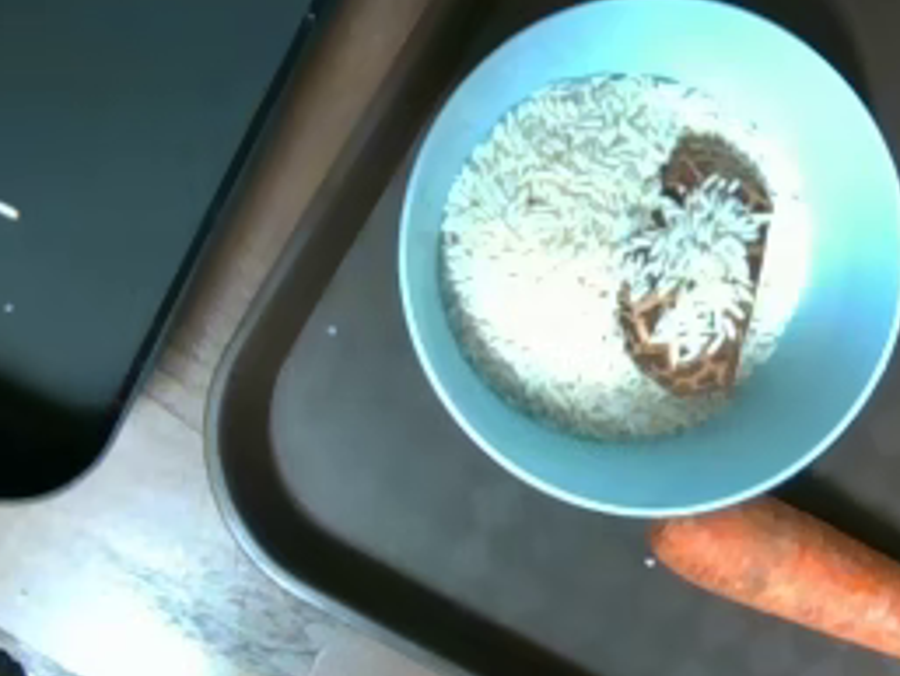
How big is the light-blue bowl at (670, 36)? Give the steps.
Real size ≈ 12.1 cm
Opposite edges: (471, 436), (835, 72)
Size in the image = sqrt((835 - 471)^2 + (436 - 72)^2) = 515 px
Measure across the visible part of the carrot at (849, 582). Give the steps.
Real size ≈ 2.3 cm
Opposite edges: (830, 632), (864, 547)
Size in the image = sqrt((864 - 830)^2 + (632 - 547)^2) = 92 px
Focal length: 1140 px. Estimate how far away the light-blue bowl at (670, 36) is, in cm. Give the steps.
Depth = focal length * real size / size in the image = 1140 * 12.1 / 515 = 26.8 cm
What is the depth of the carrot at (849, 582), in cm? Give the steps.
Depth = focal length * real size / size in the image = 1140 * 2.3 / 92 = 28.5 cm
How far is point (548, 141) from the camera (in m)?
0.29
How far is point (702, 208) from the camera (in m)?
0.28
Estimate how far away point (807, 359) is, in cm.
28.9
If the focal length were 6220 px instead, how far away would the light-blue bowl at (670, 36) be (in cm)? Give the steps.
Depth = focal length * real size / size in the image = 6220 * 12.1 / 515 = 146.1 cm
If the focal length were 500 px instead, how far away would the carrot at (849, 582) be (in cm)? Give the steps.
Depth = focal length * real size / size in the image = 500 * 2.3 / 92 = 12.5 cm
